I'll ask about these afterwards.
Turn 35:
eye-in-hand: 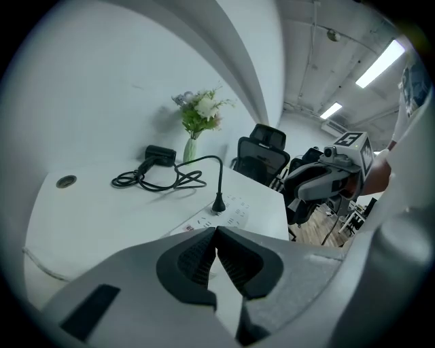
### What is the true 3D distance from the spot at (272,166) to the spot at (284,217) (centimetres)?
72.7 cm.

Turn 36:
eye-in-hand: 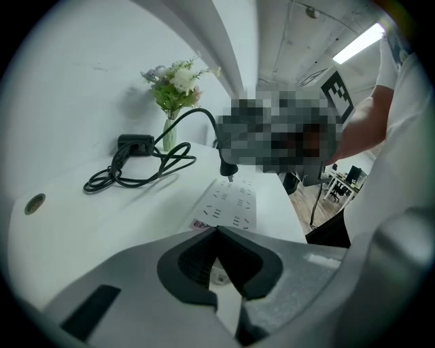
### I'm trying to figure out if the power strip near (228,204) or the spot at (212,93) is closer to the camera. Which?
The power strip near (228,204).

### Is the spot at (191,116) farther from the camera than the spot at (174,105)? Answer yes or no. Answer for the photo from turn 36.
Yes.

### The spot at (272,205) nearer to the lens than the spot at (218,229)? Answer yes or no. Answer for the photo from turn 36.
No.

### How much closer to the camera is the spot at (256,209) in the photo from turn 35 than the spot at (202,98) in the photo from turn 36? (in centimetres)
39.7 cm.

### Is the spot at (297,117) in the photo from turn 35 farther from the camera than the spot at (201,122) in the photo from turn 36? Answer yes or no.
Yes.

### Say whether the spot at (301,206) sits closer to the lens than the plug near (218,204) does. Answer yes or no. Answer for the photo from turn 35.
No.

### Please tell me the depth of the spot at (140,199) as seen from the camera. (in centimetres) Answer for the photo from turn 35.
20.8 cm.

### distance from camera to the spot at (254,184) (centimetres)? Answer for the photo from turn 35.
53.6 cm.

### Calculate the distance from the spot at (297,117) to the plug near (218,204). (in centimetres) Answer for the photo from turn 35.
545.8 cm.

